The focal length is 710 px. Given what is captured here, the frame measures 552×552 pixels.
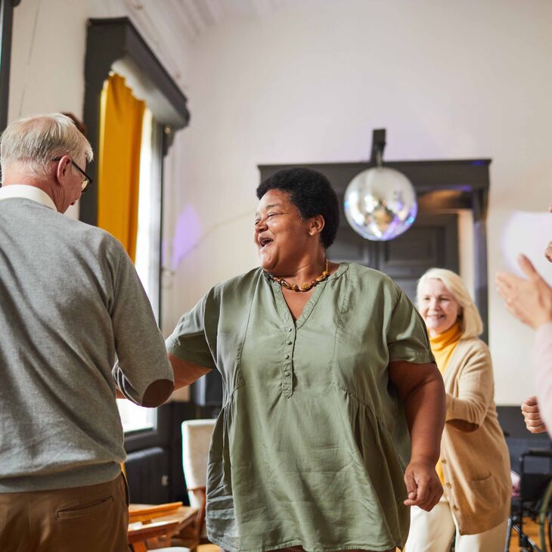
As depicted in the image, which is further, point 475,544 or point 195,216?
point 195,216

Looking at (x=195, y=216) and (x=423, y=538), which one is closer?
(x=423, y=538)

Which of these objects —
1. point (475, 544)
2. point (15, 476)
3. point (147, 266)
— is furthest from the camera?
point (147, 266)

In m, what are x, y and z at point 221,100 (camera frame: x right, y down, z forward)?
(-0.51, -1.63, 6.57)

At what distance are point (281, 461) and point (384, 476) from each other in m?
0.24

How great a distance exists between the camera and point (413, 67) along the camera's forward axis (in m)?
6.36

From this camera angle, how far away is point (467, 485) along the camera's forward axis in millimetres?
2551

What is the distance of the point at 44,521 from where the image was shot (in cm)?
129

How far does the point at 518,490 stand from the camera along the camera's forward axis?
4.50 m

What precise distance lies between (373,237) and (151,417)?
226 cm

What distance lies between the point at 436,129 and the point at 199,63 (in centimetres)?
229

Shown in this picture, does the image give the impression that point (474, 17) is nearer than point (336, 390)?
No

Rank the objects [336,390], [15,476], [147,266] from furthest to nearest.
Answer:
[147,266]
[336,390]
[15,476]

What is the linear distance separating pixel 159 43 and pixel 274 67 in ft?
3.82

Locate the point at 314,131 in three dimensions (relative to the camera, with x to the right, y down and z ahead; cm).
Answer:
(35, -130, 640)

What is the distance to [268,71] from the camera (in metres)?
6.54

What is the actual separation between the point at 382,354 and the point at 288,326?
0.23 metres

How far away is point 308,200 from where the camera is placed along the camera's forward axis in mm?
1847

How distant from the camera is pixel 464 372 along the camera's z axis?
270 cm

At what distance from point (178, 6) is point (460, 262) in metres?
3.29

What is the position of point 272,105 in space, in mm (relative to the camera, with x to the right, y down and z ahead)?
(-31, -1567, 6492)

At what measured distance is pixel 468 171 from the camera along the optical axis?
18.9ft

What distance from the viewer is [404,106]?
20.7 feet
